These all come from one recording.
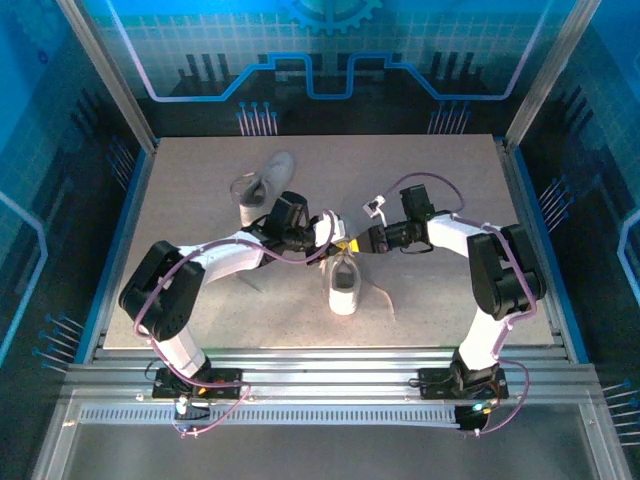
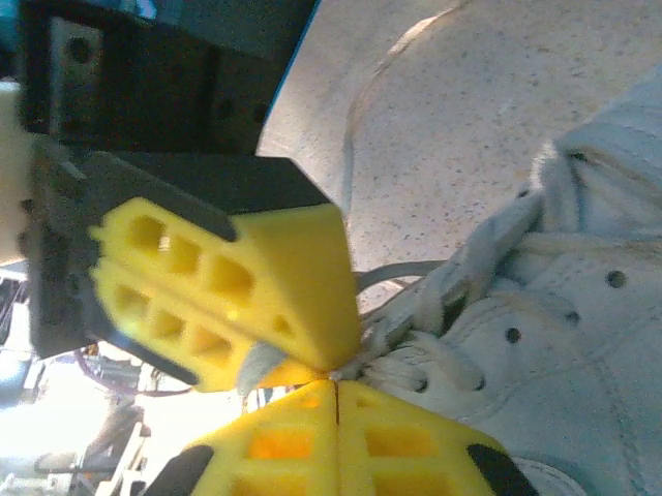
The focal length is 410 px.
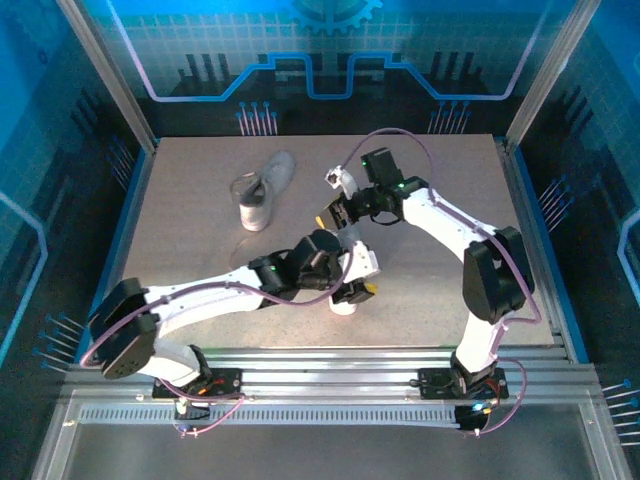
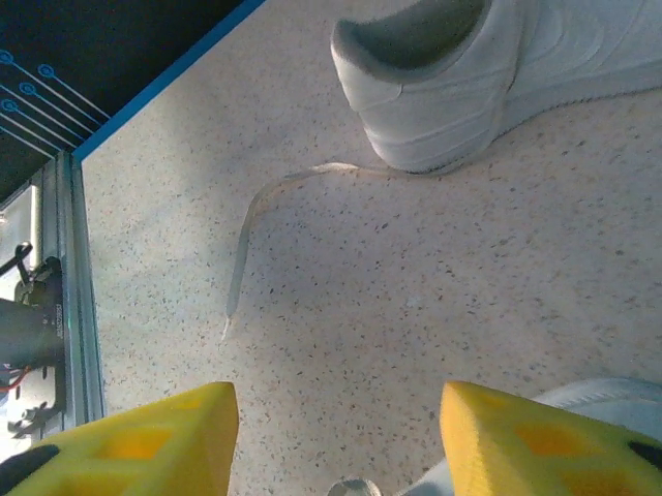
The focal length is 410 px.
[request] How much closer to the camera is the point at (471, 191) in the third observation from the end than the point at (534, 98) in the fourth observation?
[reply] 35 mm
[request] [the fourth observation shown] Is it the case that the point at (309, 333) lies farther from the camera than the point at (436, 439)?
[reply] Yes
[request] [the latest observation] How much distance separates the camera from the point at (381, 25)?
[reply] 260 mm
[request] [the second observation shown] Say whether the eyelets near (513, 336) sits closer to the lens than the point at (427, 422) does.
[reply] No
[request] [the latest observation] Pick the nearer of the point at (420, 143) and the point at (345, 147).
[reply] The point at (420, 143)
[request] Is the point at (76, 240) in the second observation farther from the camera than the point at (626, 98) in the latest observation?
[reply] No
